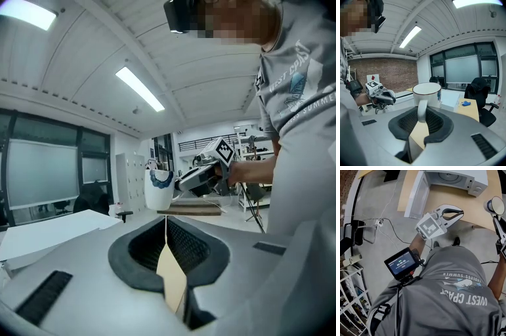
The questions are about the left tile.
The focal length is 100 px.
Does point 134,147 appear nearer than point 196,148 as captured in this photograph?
Yes

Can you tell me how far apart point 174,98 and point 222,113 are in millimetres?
1773

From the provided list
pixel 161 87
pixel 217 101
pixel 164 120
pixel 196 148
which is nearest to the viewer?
pixel 161 87

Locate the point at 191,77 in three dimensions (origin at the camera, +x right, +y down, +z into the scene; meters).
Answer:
(0.473, -1.738, 1.493)

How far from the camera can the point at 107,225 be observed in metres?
0.29

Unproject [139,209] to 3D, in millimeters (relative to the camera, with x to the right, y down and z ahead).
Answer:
(-876, 1263, 2795)

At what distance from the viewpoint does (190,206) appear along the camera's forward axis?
279.8 cm

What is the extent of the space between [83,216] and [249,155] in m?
2.98

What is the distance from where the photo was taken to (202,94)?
197.0 cm

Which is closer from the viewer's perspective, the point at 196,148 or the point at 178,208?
the point at 178,208

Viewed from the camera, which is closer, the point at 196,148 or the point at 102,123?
the point at 102,123

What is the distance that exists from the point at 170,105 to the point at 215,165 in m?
2.71

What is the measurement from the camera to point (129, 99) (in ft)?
6.30

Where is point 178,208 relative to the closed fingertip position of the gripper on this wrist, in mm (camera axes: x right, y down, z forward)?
(296, 1133, 2676)

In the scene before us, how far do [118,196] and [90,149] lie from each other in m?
1.59

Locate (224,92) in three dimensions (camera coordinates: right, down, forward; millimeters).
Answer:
(1375, -1803, 1863)

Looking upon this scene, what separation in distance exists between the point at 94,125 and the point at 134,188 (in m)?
2.08

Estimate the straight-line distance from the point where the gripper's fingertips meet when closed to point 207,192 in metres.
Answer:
0.21

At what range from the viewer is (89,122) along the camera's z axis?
197.2 cm

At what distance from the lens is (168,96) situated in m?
1.80

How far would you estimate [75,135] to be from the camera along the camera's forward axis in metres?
1.93

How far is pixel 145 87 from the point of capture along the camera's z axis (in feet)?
4.25

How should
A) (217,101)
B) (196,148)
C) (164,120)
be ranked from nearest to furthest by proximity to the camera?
1. (217,101)
2. (164,120)
3. (196,148)

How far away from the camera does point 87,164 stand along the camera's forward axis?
217.4 cm

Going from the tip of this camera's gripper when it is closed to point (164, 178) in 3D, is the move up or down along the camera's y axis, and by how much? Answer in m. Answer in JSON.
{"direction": "up", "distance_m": 0.029}

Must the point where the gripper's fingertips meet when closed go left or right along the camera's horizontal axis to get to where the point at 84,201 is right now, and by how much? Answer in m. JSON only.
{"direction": "left", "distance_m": 0.884}

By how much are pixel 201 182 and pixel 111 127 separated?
320.5cm
